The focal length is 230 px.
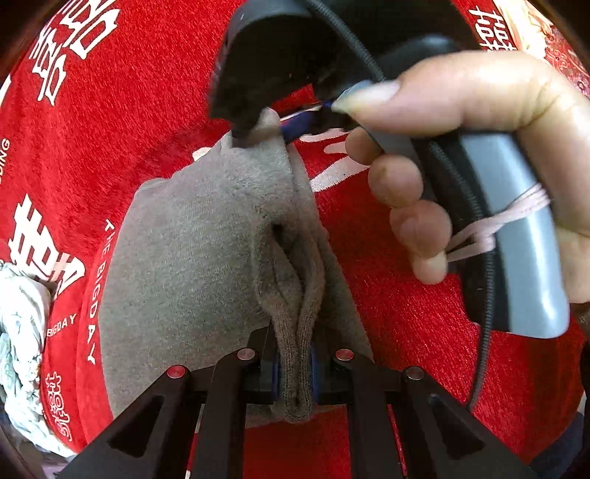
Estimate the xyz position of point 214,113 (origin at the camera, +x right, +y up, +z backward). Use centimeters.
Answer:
(-4.7, 7.8, -10.5)

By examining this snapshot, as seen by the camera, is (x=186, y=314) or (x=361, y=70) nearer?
(x=361, y=70)

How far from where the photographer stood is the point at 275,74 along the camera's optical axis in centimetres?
7.8

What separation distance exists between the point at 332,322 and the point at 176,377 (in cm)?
7.9

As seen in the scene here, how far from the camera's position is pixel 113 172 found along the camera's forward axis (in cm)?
25.6

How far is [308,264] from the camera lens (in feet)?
0.373

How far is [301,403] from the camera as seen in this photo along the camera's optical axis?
0.077 meters

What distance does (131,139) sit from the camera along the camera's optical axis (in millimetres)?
230

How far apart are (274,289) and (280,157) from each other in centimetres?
8.9

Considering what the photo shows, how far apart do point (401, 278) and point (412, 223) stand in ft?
0.244

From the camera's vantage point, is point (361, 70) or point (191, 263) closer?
point (361, 70)

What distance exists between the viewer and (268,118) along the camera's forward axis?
15.4 cm

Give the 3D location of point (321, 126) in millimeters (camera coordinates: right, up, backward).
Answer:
(18, 93, -151)

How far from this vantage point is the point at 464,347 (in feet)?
0.312

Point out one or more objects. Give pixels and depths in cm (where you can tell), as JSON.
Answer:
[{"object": "small grey fleecy garment", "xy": [192, 258], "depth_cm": 14.5}, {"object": "crumpled white patterned cloth", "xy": [18, 332]}, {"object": "red blanket", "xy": [406, 332], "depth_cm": 11.2}]

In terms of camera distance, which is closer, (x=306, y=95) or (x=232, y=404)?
(x=232, y=404)

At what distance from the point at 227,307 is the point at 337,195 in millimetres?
118

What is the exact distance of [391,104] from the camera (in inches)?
1.75
